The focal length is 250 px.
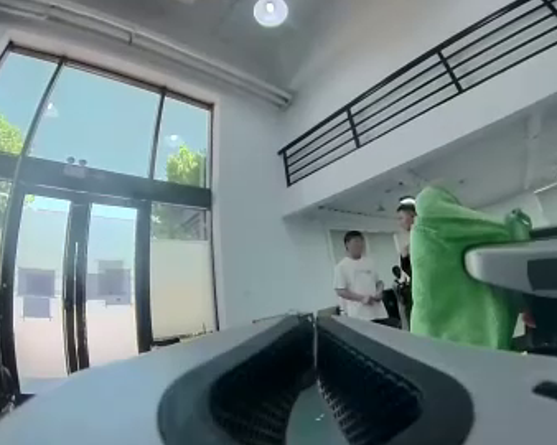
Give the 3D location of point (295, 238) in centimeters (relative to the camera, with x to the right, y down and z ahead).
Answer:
(29.1, 26.9, 422.4)

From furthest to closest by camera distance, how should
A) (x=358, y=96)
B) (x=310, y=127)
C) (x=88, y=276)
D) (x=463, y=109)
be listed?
(x=310, y=127)
(x=358, y=96)
(x=88, y=276)
(x=463, y=109)

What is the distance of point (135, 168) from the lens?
10.233 feet

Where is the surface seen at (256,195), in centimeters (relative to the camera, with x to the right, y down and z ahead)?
(-35.9, -43.2, 396.1)

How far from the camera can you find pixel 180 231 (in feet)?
10.858

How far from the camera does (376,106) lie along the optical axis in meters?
3.080

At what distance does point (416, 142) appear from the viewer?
8.015 feet

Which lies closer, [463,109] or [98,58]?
[463,109]

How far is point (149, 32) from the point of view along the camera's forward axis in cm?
287.7

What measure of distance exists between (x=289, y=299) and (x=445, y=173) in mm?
3245

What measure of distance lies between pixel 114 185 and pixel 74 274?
1153 mm

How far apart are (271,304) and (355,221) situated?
282.8cm

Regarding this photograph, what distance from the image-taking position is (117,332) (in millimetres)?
2519

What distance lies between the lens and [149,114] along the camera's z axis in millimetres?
3404

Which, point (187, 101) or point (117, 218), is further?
point (187, 101)

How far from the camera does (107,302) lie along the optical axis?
8.347ft

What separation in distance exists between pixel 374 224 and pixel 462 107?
4.232m
